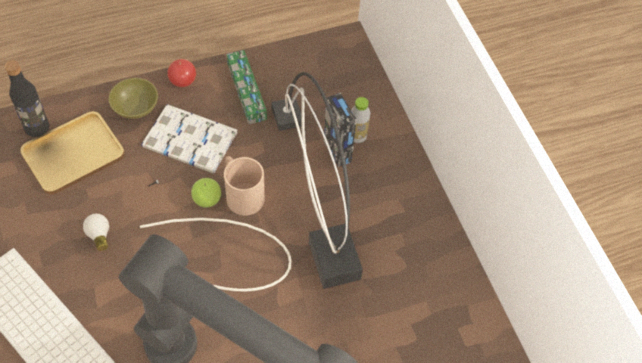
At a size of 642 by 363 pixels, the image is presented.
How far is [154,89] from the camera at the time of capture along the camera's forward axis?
6.997 feet

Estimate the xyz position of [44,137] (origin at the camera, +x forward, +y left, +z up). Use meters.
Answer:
(2.078, 0.661, 0.106)

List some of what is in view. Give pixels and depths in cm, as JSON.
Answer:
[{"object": "box", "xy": [246, 87], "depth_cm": 214.4}]

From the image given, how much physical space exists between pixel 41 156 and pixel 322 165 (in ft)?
2.188

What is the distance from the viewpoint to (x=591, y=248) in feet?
4.783

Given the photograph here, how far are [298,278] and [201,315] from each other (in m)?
0.475

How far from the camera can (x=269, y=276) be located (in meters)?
1.917

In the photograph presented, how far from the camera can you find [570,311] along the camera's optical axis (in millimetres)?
1589

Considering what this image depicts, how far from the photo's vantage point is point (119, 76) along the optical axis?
2.967 meters

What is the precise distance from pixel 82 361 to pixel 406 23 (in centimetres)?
102.5

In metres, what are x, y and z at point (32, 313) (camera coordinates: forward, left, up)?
(1.835, 0.609, -0.279)

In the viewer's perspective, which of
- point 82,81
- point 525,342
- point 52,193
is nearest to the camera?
point 525,342

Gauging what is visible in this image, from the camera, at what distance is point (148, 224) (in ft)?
6.457

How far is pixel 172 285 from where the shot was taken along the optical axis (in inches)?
57.85

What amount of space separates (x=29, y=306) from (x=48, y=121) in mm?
485

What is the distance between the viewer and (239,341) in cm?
146.2

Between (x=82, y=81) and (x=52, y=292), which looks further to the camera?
(x=82, y=81)

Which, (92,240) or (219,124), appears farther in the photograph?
(219,124)
